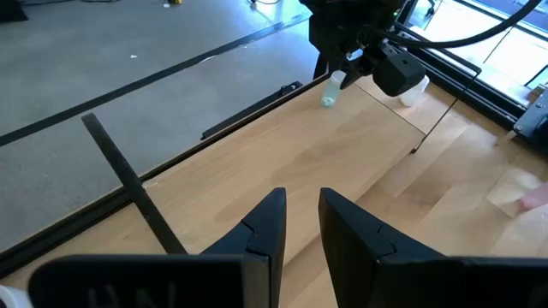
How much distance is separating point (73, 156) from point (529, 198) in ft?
5.83

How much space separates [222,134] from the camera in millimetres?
444

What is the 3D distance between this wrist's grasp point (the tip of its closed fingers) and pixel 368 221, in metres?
0.04

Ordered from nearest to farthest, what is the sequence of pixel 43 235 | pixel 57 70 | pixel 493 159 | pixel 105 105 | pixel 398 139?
pixel 43 235 → pixel 398 139 → pixel 493 159 → pixel 105 105 → pixel 57 70

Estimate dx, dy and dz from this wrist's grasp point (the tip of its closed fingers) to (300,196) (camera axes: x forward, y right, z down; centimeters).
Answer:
(26.6, 2.3, 3.5)

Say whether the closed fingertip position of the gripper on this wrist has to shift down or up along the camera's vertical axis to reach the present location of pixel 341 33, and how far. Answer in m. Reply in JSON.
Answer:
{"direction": "up", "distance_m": 0.167}

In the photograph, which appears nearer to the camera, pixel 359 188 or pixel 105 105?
pixel 359 188

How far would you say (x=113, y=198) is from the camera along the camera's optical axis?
384mm

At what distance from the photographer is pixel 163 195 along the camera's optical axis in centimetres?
36.1

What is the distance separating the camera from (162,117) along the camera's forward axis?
5.390 ft

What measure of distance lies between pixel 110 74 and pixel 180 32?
0.66 m

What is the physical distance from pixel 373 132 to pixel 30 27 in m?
2.73

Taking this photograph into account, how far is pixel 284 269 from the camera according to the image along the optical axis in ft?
1.19

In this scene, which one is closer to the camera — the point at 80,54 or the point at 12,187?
the point at 12,187

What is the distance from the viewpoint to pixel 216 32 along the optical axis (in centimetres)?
224.4

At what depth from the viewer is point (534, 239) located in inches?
16.50

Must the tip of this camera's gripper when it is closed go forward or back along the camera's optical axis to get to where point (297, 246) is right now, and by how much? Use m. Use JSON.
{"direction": "forward", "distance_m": 0.227}

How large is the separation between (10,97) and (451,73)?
2245 millimetres

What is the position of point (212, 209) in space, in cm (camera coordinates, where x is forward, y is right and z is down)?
(35.5, -8.2, 6.8)

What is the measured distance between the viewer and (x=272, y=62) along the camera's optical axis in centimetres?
205.5

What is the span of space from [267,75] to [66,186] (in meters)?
1.35

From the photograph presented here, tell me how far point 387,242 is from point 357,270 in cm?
1.0

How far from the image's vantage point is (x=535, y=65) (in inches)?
75.62

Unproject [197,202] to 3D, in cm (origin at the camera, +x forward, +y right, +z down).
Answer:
(35.9, -10.2, 6.0)

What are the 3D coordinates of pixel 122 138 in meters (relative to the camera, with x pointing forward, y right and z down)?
(1.528, -0.852, -0.101)

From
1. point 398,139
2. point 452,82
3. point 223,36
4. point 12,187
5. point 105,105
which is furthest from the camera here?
point 223,36
